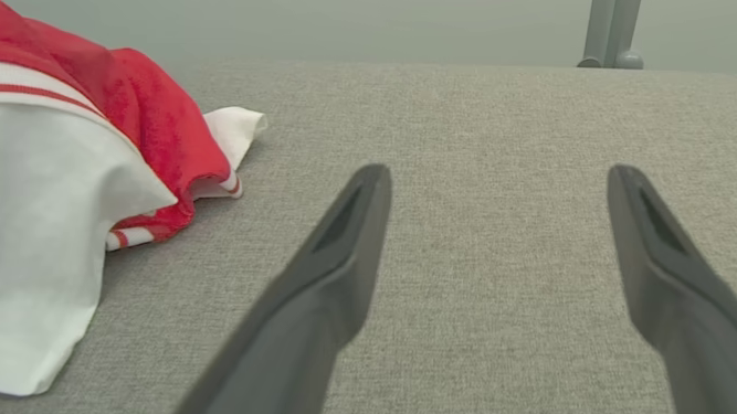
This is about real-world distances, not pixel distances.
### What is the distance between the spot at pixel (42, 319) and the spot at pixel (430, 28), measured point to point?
21.5 inches.

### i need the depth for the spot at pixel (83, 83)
10.1 inches.

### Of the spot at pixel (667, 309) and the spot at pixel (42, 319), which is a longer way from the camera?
The spot at pixel (42, 319).

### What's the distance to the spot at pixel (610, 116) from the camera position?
12.6 inches.

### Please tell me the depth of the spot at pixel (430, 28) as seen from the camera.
26.1 inches.

